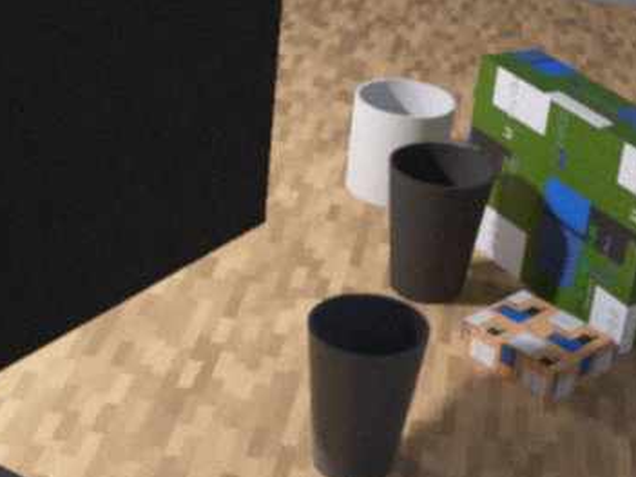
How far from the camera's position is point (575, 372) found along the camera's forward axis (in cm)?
97.1

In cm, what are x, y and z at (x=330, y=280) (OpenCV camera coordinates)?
(1.1, 3.4, 109.8)

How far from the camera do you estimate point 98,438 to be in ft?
2.943

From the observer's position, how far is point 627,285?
1001 millimetres

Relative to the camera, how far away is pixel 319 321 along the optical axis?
0.863 m

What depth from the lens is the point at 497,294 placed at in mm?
1097

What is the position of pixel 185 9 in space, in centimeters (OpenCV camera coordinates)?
(-7.4, -12.9, 76.9)

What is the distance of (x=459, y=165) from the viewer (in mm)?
1086

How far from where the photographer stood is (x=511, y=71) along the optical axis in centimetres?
108.3

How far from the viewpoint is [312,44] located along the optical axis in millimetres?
1577

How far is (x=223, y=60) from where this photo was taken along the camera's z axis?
0.816 m
